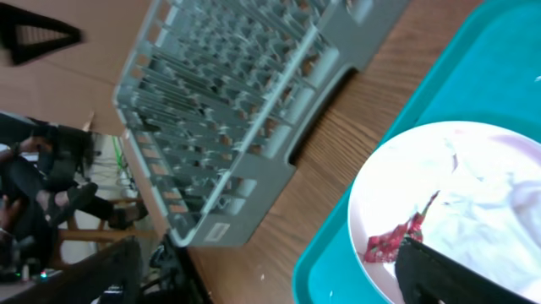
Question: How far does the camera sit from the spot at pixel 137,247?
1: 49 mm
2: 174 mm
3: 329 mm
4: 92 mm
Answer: 4

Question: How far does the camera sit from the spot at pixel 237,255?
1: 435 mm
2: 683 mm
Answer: 1

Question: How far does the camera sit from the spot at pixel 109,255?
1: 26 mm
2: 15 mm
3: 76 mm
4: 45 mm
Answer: 3

